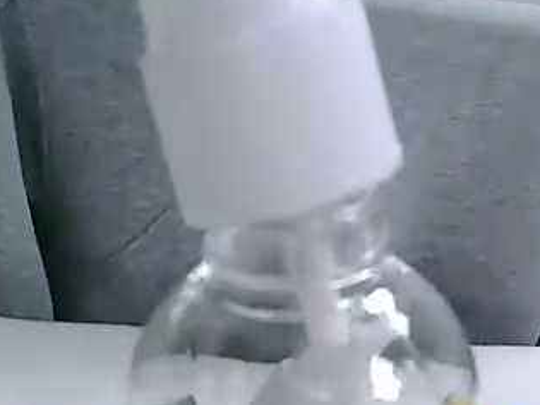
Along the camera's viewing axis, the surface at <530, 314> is 46.7 centimetres out.
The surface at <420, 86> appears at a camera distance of 39.2 centimetres.
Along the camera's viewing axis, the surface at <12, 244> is 41.2 centimetres out.
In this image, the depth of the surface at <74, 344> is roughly 40.5 centimetres.
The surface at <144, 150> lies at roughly 40.1 centimetres from the camera.
